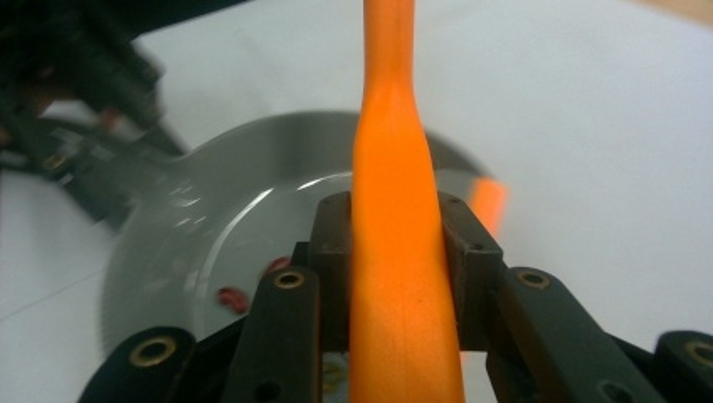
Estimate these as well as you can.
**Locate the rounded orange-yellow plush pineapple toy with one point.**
I can't spot any rounded orange-yellow plush pineapple toy.

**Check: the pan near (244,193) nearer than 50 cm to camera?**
Yes

